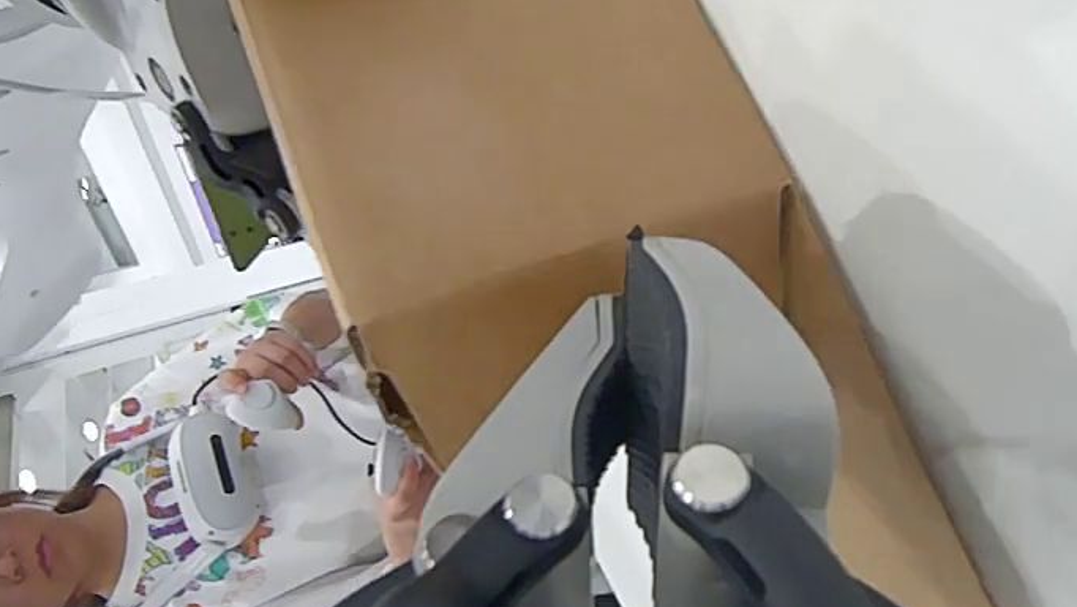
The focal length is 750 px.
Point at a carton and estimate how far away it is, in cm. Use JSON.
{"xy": [496, 79], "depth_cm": 13.4}
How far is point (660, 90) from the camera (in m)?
0.141
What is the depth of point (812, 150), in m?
0.134
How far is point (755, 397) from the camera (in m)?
0.091
